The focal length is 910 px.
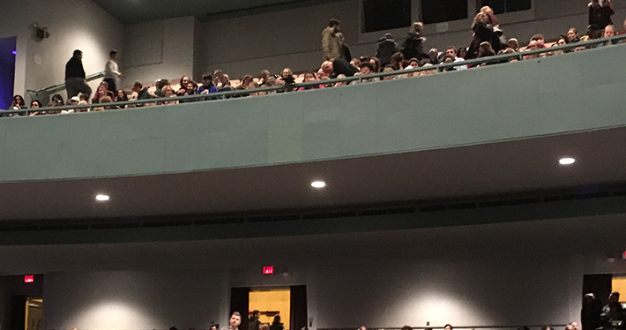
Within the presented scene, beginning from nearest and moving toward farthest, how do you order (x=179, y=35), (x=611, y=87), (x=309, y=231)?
(x=611, y=87)
(x=309, y=231)
(x=179, y=35)

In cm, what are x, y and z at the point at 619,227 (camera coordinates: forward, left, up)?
(1445, -465, -97)

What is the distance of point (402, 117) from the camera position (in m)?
11.4

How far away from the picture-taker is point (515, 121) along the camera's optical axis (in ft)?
35.5

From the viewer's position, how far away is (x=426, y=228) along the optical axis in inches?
564

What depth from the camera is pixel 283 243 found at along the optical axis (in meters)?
15.9

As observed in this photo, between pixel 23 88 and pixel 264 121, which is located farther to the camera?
pixel 23 88

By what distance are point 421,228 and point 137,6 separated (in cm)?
975

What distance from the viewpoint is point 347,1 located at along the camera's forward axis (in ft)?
67.4

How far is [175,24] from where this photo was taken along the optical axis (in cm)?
2130

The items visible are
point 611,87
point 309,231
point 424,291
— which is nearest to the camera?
point 611,87

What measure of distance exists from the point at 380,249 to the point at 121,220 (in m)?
4.66

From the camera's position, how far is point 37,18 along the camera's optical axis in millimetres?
17991

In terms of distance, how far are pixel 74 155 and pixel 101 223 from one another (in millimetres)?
3300

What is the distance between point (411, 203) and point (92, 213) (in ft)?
17.6

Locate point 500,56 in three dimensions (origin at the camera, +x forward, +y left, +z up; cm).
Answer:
(1104, -216, 125)

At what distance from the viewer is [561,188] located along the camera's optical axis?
13.5 m

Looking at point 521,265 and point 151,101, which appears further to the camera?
point 521,265

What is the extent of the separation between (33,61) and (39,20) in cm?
83

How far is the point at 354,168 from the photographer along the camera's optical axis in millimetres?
12214

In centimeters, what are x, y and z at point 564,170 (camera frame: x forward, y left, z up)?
(1246, -329, -9)

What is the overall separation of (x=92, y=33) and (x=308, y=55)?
4.86m

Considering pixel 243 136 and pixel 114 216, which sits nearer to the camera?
pixel 243 136
